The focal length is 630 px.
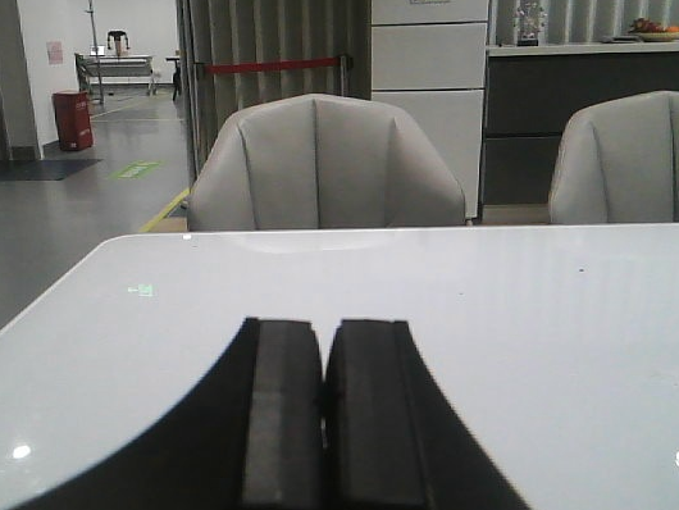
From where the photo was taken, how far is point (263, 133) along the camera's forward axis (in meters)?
1.138

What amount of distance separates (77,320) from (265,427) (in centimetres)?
61.8

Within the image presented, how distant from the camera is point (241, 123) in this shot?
114.6 centimetres

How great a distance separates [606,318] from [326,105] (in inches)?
28.09

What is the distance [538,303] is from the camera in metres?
0.664

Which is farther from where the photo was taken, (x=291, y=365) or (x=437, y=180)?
(x=437, y=180)

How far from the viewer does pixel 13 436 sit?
1.509 feet

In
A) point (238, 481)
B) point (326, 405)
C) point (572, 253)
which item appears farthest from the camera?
point (572, 253)

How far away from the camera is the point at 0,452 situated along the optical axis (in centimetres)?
44.1

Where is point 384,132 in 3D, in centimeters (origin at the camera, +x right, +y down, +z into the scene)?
(8.4, -22.5, 114.9)

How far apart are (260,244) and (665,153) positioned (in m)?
0.703

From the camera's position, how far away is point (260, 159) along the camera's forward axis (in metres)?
1.130

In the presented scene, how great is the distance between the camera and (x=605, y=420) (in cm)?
46.5

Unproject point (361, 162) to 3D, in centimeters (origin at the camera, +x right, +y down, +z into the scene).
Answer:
(4.1, -17.2, 115.3)

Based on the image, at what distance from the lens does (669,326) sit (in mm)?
609

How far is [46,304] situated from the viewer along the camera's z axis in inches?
27.03

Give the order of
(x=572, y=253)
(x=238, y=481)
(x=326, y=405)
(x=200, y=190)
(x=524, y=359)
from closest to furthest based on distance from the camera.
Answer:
(x=238, y=481) → (x=326, y=405) → (x=524, y=359) → (x=572, y=253) → (x=200, y=190)

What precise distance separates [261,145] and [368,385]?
3.520 feet

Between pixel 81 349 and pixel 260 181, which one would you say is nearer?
pixel 81 349

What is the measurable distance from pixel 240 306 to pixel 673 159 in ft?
2.653

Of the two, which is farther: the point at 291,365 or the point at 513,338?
the point at 513,338

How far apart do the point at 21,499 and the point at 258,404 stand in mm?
383

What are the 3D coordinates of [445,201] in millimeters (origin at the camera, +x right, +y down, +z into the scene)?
(181, -91, 1079)
